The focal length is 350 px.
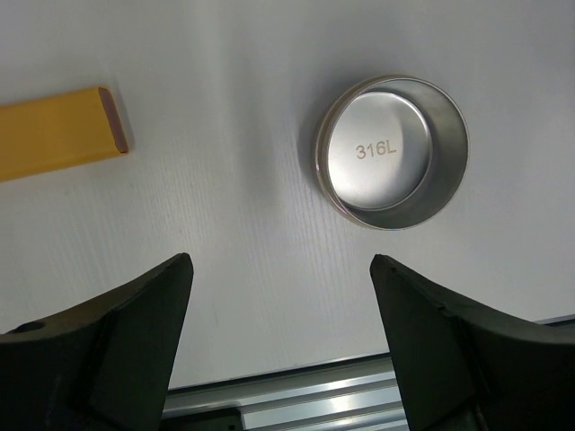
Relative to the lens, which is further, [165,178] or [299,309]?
[299,309]

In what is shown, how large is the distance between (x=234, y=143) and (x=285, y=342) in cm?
19.2

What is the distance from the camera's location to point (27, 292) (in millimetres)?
296

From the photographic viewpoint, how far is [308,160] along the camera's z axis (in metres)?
0.298

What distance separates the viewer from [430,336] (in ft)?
0.304

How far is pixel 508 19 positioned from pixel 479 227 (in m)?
0.180

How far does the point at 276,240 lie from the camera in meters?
0.311

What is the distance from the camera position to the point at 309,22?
0.274 meters

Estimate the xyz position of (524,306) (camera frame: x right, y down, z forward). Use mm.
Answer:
(243, 91, 357)

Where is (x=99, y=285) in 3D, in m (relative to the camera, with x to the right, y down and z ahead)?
(-0.165, 0.058, 0.302)

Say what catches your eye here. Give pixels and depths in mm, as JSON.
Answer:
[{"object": "flat yellow bar", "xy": [54, 134], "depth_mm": 248}]

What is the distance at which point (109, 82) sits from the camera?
10.53 inches

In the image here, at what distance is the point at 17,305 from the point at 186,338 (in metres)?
0.146

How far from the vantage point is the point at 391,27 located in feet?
0.923

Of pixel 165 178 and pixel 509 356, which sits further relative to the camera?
pixel 165 178

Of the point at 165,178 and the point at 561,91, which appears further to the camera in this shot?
the point at 561,91

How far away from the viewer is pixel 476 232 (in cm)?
33.1

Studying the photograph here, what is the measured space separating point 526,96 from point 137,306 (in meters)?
0.355
